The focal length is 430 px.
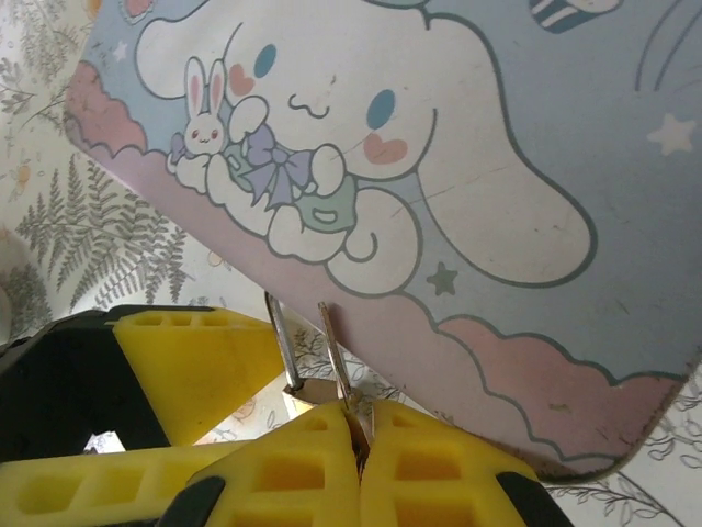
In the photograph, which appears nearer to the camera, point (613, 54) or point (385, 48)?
point (613, 54)

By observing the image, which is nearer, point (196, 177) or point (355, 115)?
point (355, 115)

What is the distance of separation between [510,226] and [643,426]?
36 millimetres

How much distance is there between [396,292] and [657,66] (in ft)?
0.182

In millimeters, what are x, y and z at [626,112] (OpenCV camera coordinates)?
(42, -23, 66)

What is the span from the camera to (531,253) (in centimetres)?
7.3

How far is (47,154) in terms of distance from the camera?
0.886ft

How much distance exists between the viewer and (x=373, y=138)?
0.294ft

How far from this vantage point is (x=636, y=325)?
0.206ft

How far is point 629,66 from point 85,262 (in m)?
0.268

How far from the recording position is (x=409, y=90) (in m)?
0.087

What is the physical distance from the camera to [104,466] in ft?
0.279

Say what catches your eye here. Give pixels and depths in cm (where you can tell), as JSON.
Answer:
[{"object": "key", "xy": [335, 351]}, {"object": "shackle", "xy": [280, 340], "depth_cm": 15.3}]

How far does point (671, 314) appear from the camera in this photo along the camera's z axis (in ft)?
0.199

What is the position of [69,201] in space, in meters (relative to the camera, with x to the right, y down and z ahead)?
(-0.171, -0.037, 0.255)

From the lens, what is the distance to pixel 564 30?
0.072m

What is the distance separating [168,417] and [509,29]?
16.4 centimetres

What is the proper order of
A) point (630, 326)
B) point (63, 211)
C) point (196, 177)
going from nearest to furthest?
point (630, 326), point (196, 177), point (63, 211)
